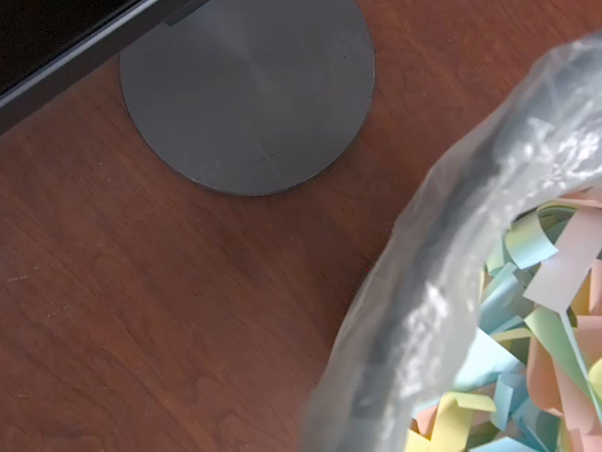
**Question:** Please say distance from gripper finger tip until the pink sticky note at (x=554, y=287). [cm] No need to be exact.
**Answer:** 14 cm, roughly.

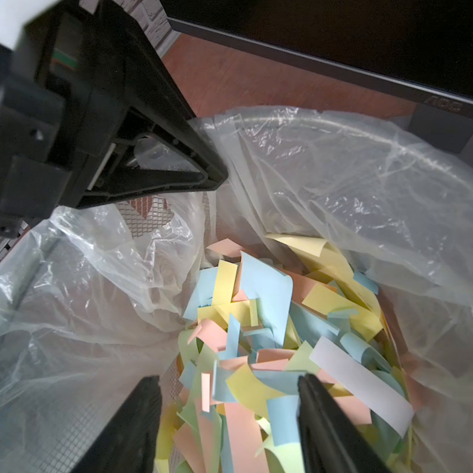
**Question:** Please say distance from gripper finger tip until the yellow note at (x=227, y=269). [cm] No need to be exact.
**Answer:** 13 cm, roughly.

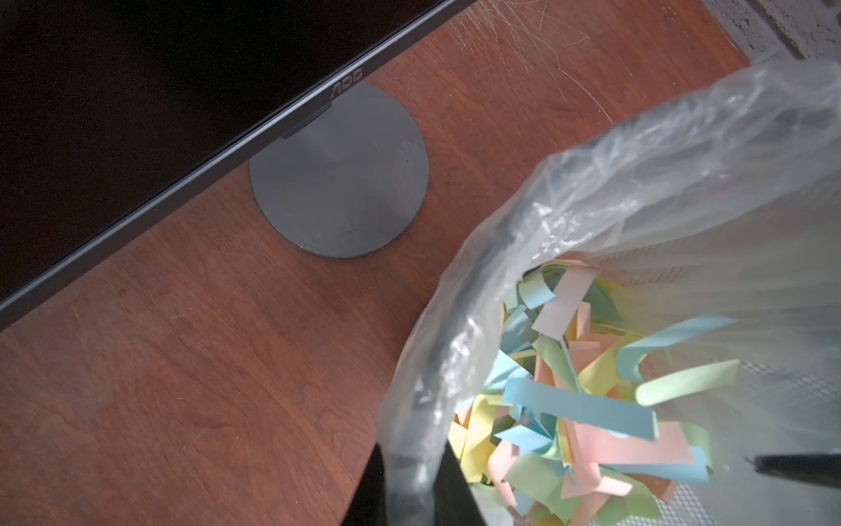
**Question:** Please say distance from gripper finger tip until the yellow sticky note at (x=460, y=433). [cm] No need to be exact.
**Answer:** 12 cm, roughly.

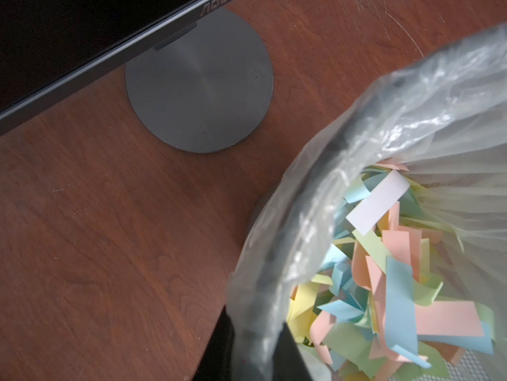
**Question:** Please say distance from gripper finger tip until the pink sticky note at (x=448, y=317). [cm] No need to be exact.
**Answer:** 15 cm, roughly.

